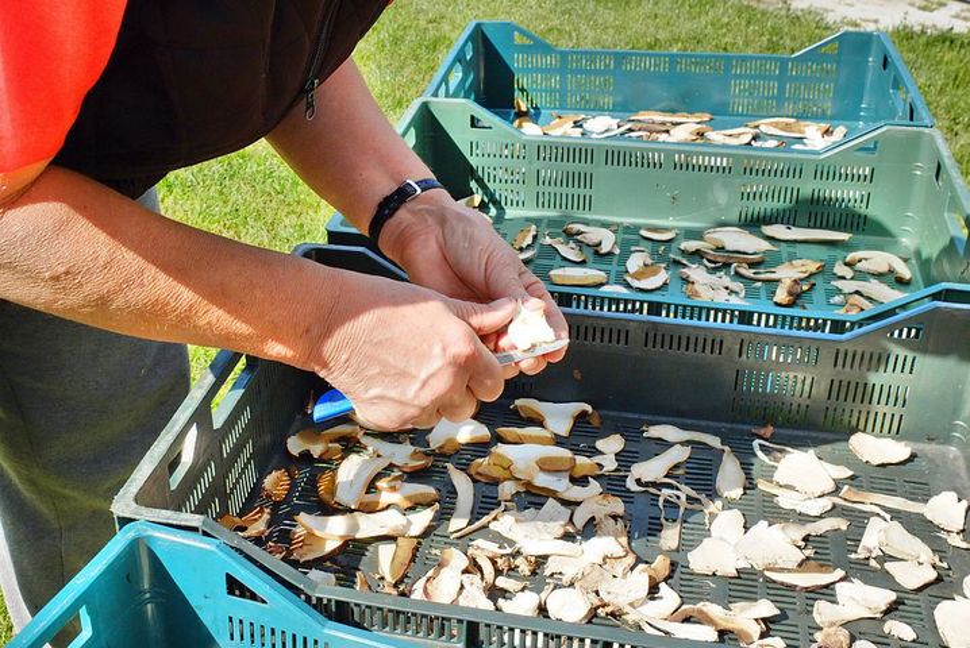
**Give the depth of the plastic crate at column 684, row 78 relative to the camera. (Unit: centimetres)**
~181.7 cm

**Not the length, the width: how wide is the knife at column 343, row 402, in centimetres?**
~1.8 cm

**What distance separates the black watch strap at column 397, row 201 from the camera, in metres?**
~1.202 m

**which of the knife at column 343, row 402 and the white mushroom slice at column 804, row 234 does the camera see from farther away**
the white mushroom slice

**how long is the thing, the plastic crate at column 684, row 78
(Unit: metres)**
~0.507 m

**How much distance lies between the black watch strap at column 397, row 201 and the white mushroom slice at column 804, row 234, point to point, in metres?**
~0.513 m

